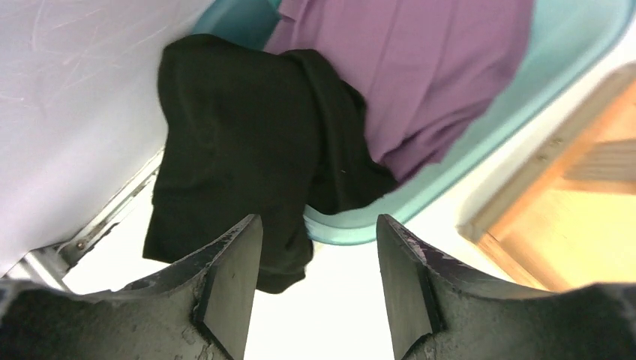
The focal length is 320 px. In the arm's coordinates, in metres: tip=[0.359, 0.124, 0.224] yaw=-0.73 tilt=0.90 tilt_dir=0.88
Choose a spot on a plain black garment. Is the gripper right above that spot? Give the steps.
Plain black garment: pixel (265, 155)
Spot straight below the gripper: (329, 204)
Offset right in the image ≈ -0.053 m
Offset up in the image ≈ 0.043 m
Image right, in the arm's axes = (cos(yaw), sin(yaw)) = (cos(-0.73), sin(-0.73)) = (0.745, -0.667)
Image up, in the arm's axes = (-sin(yaw), cos(yaw)) = (0.667, 0.745)
Move = offset right * image right + offset up * image up = -0.053 * (0.745, -0.667) + 0.043 * (0.667, 0.745) = (-0.011, 0.067) m
Goal = tip + move = (0.359, 0.124) + (-0.011, 0.067) = (0.348, 0.191) m
Length of the move = sqrt((-0.011)^2 + 0.067^2) = 0.068 m
Lined up (within 0.02 m)? 0.068 >= 0.02, so no
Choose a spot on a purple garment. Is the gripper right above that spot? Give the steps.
Purple garment: pixel (427, 54)
Spot straight below the gripper: (329, 204)
Offset right in the image ≈ 0.088 m
Offset up in the image ≈ 0.133 m
Image right, in the arm's axes = (cos(yaw), sin(yaw)) = (cos(-0.73), sin(-0.73)) = (0.745, -0.667)
Image up, in the arm's axes = (-sin(yaw), cos(yaw)) = (0.667, 0.745)
Move = offset right * image right + offset up * image up = 0.088 * (0.745, -0.667) + 0.133 * (0.667, 0.745) = (0.154, 0.040) m
Goal = tip + move = (0.359, 0.124) + (0.154, 0.040) = (0.513, 0.164) m
Length of the move = sqrt(0.154^2 + 0.040^2) = 0.159 m
Lined up (within 0.02 m)? 0.159 >= 0.02, so no
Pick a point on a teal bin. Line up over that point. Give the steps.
Teal bin: pixel (579, 26)
Spot straight below the gripper: (329, 204)
Offset right in the image ≈ 0.227 m
Offset up in the image ≈ 0.157 m
Image right, in the arm's axes = (cos(yaw), sin(yaw)) = (cos(-0.73), sin(-0.73)) = (0.745, -0.667)
Image up, in the arm's axes = (-sin(yaw), cos(yaw)) = (0.667, 0.745)
Move = offset right * image right + offset up * image up = 0.227 * (0.745, -0.667) + 0.157 * (0.667, 0.745) = (0.274, -0.034) m
Goal = tip + move = (0.359, 0.124) + (0.274, -0.034) = (0.633, 0.090) m
Length of the move = sqrt(0.274^2 + (-0.034)^2) = 0.276 m
Lined up before moving (within 0.02 m)? 0.276 >= 0.02, so no
